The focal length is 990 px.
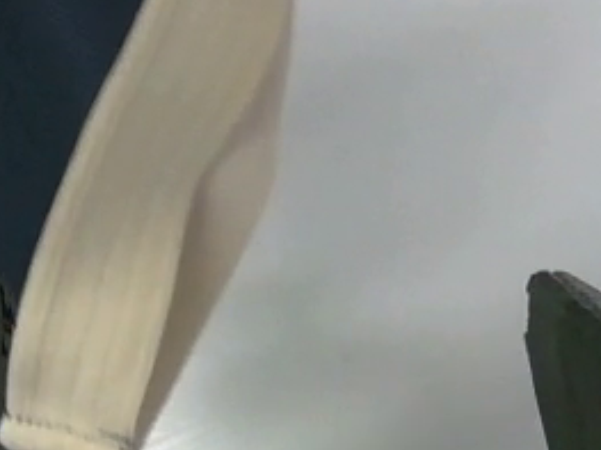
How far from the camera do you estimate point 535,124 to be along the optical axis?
1.606 feet

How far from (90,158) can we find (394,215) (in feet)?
0.88

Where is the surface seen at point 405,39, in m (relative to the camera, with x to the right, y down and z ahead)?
(0.055, -0.098, 0.518)

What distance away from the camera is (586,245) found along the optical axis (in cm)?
46.2

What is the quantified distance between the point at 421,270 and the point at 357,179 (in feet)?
0.19

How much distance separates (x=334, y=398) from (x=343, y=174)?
0.367 ft

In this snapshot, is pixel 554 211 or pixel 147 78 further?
pixel 554 211

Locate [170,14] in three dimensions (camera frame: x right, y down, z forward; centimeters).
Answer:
(-2.9, -4.7, 21.9)

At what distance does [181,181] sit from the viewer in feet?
0.78

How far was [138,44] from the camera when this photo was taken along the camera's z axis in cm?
22.1

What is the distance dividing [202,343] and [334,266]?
2.84 inches

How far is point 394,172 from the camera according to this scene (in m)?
0.49

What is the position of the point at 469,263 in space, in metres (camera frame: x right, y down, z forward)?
(0.079, 0.018, 0.465)

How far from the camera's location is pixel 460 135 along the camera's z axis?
19.36 inches

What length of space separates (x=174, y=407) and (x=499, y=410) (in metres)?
0.14

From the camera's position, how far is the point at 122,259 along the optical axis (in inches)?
9.38

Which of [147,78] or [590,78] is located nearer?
[147,78]

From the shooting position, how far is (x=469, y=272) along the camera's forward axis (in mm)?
463

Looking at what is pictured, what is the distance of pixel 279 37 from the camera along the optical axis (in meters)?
0.24

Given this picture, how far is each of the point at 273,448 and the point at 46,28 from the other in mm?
266
